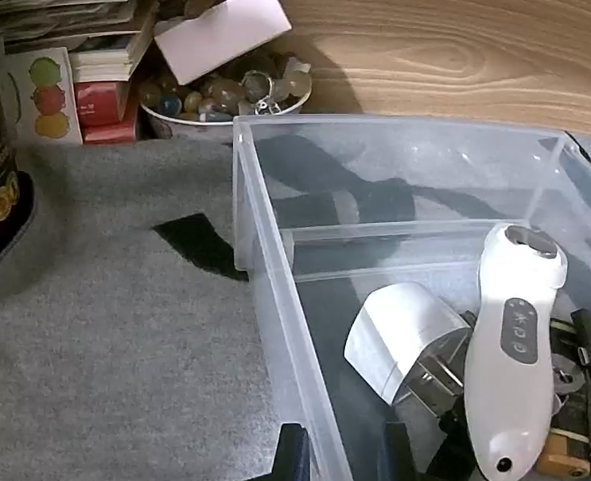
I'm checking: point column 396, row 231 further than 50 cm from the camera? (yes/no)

No.

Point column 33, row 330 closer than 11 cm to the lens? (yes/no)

No.

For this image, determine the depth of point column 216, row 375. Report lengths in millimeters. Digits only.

183

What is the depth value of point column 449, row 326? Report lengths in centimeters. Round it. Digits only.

16

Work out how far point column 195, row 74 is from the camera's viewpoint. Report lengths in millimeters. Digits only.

264

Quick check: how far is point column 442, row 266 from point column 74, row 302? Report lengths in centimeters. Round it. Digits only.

18

